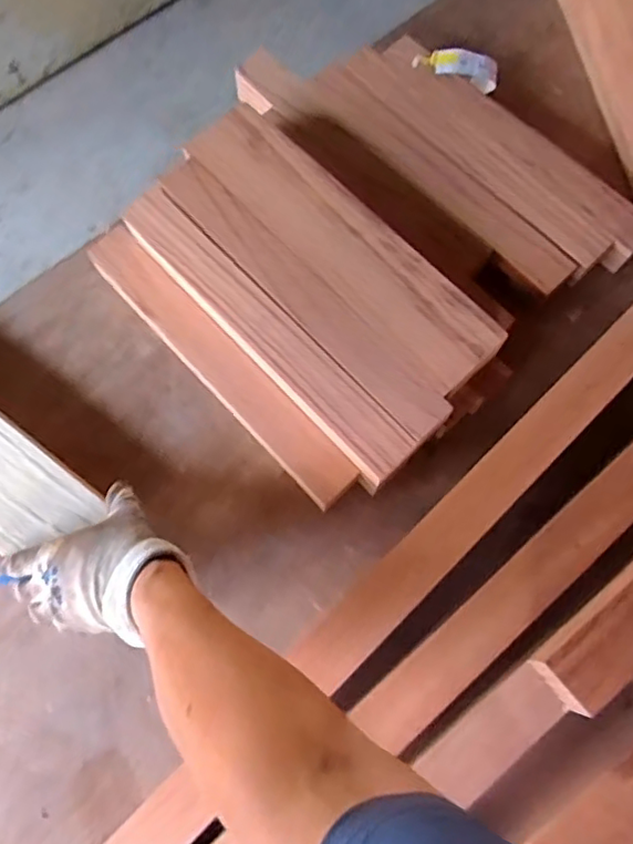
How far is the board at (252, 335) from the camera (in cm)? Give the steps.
Edges: (133, 203), (398, 466)
Actual span ~ 35.7 cm
Span in the image = sqrt((398 - 133)**2 + (466 - 203)**2) = 373 px
Focal length ~ 620 px
Depth = focal length * actual span / span in the image = 620 * 35.7 / 373 = 59.3 cm
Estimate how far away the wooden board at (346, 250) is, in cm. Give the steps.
Edges: (210, 126), (480, 368)
Actual span ~ 35.4 cm
Span in the image = sqrt((480 - 210)**2 + (368 - 126)**2) = 363 px
Depth = focal length * actual span / span in the image = 620 * 35.4 / 363 = 60.5 cm
